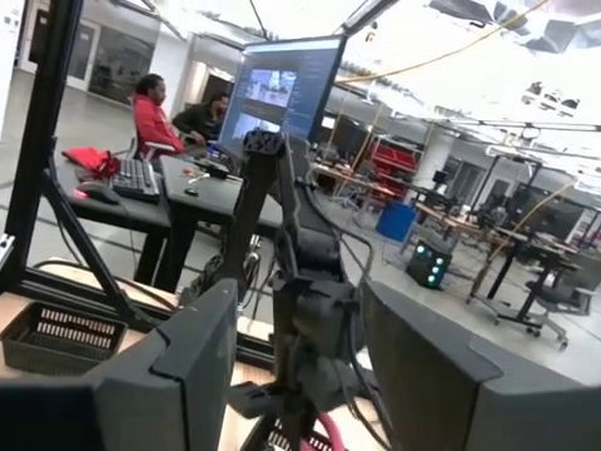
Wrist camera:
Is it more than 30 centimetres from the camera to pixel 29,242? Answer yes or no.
yes
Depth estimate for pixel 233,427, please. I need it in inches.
About 23.8 inches from the camera.
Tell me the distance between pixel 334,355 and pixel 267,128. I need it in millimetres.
Around 972 millimetres.
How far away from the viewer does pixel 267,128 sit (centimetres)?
Its depth is about 128.1 centimetres.
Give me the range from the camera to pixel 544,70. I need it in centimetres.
About 509.0 centimetres from the camera.
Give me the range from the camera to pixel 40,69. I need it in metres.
0.590 metres or so.
